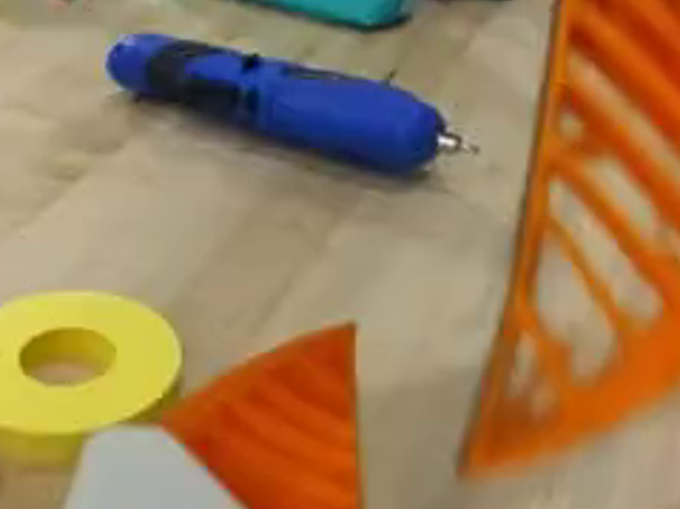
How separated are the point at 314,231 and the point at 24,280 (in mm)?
145

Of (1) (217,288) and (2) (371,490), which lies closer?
(2) (371,490)

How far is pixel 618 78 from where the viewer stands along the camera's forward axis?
14.8 cm

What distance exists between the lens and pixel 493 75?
0.727m

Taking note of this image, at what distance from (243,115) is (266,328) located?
7.16 inches

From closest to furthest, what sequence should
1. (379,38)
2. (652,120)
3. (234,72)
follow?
(652,120)
(234,72)
(379,38)

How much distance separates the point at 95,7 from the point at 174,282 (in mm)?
355

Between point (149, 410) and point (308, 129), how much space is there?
0.238 m

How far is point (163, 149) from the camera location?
59.1cm

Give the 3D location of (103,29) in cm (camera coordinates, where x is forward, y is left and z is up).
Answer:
(73.2, 16.4, 15.6)

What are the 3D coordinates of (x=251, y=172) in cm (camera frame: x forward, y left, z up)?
(58.1, 4.9, 4.6)

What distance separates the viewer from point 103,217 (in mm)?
528

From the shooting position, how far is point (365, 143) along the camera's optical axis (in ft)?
1.885

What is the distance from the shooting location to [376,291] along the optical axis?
0.494 meters

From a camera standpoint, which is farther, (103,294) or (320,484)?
(103,294)

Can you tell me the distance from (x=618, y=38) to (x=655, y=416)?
319 mm

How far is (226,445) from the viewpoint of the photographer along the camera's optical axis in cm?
12.3

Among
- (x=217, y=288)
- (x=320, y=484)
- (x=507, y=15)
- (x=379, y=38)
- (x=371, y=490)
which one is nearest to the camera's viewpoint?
(x=320, y=484)

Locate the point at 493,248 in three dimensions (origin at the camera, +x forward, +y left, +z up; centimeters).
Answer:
(53.5, -8.0, 0.3)

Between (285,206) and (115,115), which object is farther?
(115,115)

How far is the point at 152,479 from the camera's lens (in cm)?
11.4

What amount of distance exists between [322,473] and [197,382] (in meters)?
0.311

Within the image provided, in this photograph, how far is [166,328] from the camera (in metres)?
0.429
